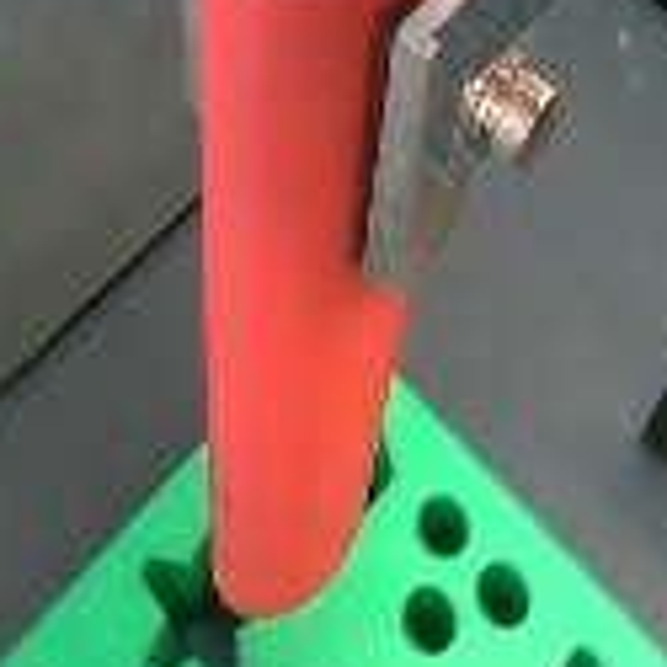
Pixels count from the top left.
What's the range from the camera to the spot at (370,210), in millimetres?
139
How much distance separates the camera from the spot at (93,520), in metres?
0.409
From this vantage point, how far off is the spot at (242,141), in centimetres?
13.1
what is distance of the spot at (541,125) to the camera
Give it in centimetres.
11.9
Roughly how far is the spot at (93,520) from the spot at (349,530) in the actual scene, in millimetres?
229
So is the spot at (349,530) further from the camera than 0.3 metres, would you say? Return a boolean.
false
